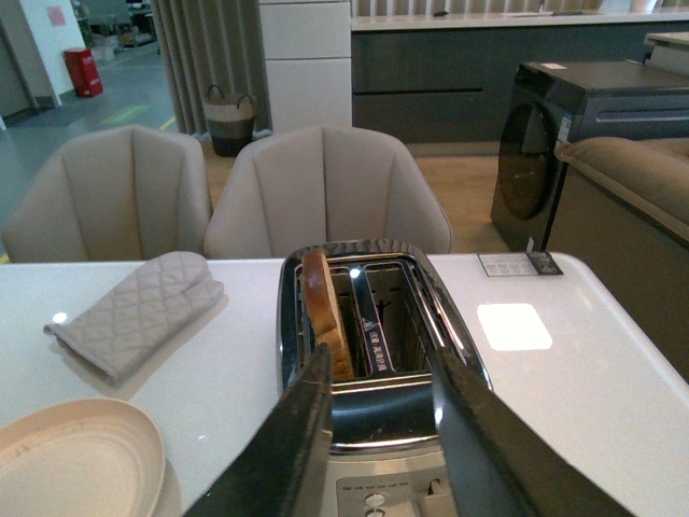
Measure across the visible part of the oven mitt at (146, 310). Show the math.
Real span ≈ 24.1 cm
Opposite edges: (79, 355), (208, 269)
Span in pixels = √((208 − 79)² + (355 − 269)²) = 155 px
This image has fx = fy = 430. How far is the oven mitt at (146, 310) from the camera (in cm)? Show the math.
Distance from the camera = focal length × real span / span in pixels = 430 × 24.1 / 155 = 66.9 cm
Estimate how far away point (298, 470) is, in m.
0.06
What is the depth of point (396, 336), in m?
0.47
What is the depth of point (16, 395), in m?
0.53
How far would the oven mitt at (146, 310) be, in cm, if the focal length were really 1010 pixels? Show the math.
Distance from the camera = focal length × real span / span in pixels = 1010 × 24.1 / 155 = 157.0 cm
